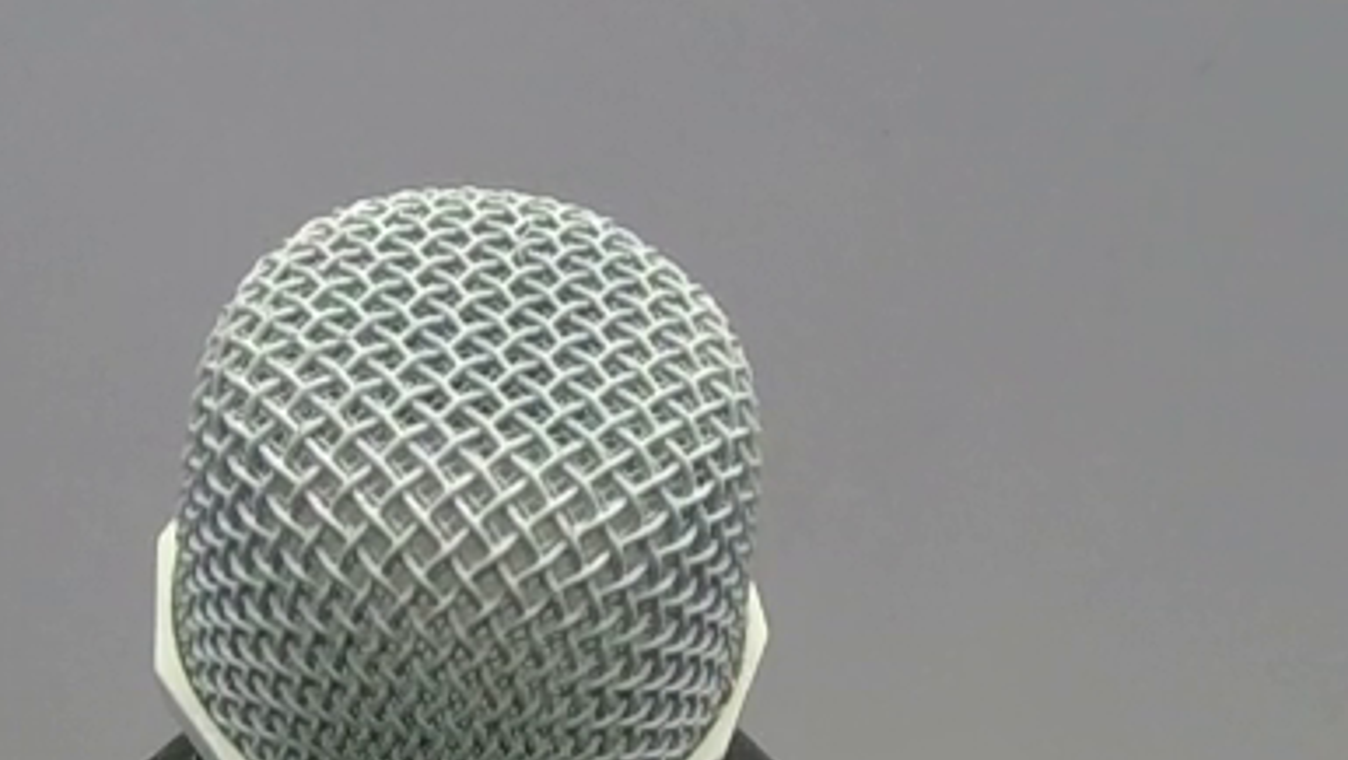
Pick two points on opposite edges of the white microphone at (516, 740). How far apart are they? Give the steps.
Real size ≈ 4.1 cm
Edge pixels: (194, 740), (730, 740)
Size in pixels = 730 - 194 = 536 px
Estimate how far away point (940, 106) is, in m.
0.318
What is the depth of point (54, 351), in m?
0.327
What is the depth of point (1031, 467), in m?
0.366
